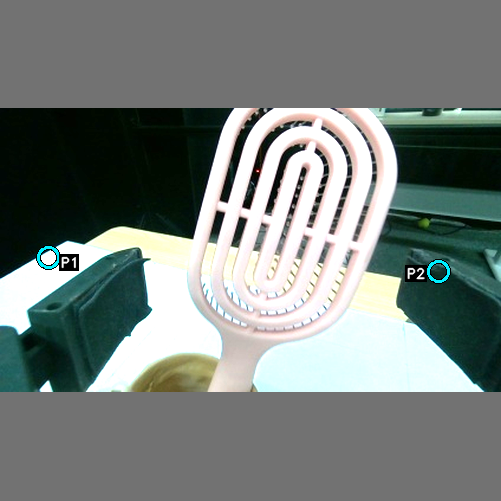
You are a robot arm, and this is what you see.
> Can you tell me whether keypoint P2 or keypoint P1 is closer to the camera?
Keypoint P2.
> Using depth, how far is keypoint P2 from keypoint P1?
Roughly 1.6ft.
